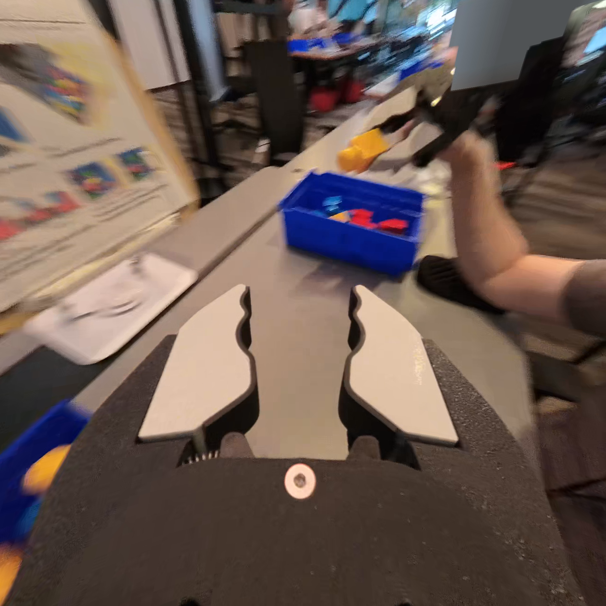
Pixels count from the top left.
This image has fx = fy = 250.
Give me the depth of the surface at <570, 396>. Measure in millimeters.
The camera is 498mm from the surface at <570, 396>.
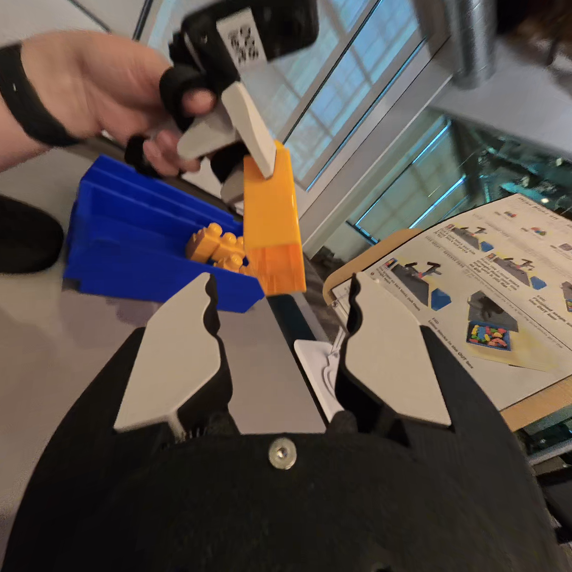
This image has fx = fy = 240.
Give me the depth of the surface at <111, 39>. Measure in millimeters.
The camera is 160mm from the surface at <111, 39>.
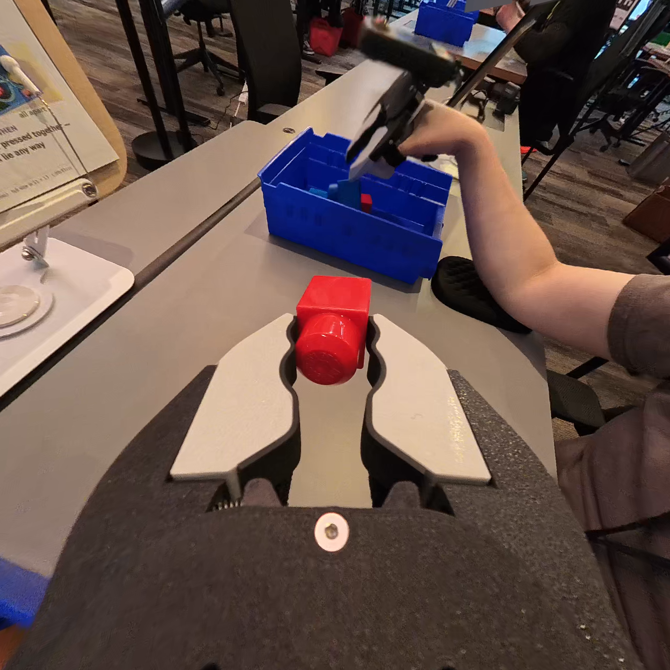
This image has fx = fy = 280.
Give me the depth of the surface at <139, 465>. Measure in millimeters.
The camera is 63mm from the surface at <139, 465>.
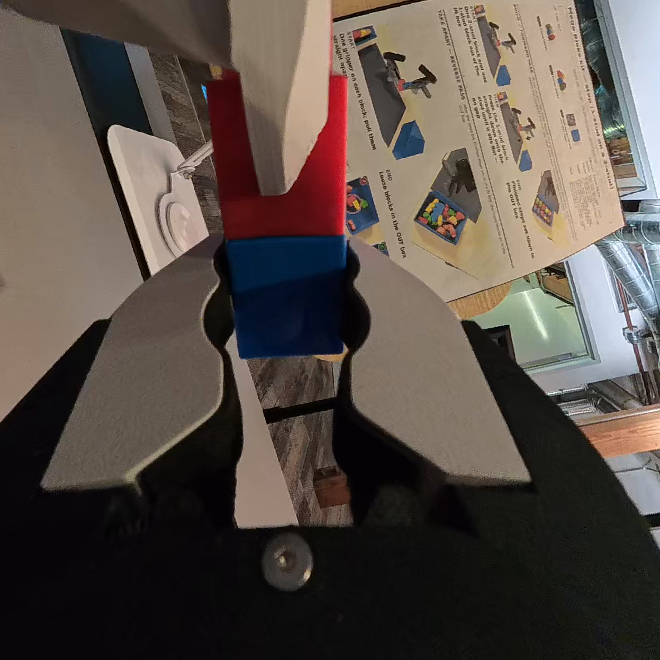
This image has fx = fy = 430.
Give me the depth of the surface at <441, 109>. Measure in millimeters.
The camera is 391mm from the surface at <441, 109>.
